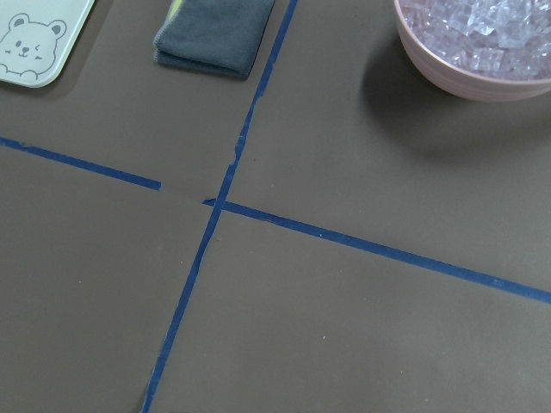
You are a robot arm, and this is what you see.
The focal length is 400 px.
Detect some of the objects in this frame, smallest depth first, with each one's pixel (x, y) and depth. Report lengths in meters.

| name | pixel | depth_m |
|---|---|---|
| pink bowl | [462, 83] | 0.338 |
| gray folded cloth | [224, 37] | 0.459 |
| white bear tray | [37, 37] | 0.521 |

